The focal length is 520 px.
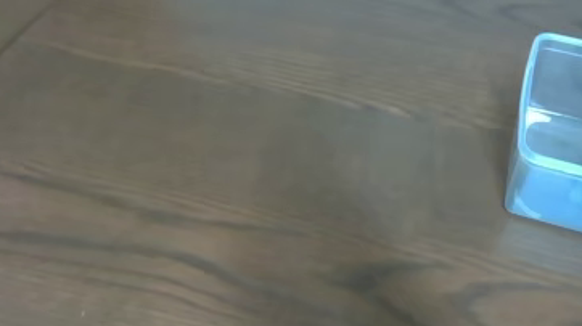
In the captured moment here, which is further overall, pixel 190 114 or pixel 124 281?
pixel 190 114

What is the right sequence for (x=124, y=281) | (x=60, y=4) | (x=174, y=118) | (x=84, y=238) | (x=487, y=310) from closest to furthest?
(x=487, y=310) < (x=124, y=281) < (x=84, y=238) < (x=174, y=118) < (x=60, y=4)

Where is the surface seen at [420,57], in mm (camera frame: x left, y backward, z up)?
(-166, -657, 135)

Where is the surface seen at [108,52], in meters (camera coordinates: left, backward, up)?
(0.224, -0.694, 0.137)

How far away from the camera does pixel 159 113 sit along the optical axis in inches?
24.28

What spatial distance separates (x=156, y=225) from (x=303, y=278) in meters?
0.153

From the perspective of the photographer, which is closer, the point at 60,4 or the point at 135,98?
the point at 135,98

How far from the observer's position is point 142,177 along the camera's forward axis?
55.8 centimetres

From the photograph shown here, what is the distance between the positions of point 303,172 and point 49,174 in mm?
259

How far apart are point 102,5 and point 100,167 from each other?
11.80 inches

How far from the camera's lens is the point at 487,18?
0.703 meters

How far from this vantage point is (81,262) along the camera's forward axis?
498mm

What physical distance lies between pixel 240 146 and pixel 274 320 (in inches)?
8.01

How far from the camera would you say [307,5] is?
74.1cm

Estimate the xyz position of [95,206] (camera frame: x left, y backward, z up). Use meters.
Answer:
(0.188, -0.538, -0.043)

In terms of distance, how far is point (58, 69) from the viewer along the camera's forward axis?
2.221 feet

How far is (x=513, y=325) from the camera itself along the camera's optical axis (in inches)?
16.61

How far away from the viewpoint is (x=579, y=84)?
0.544 meters

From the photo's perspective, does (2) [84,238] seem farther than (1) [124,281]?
Yes

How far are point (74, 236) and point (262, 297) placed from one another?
0.627ft

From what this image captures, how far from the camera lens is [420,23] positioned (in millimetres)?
702

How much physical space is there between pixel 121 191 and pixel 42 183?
0.268 feet

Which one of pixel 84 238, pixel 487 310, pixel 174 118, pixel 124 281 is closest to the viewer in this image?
pixel 487 310
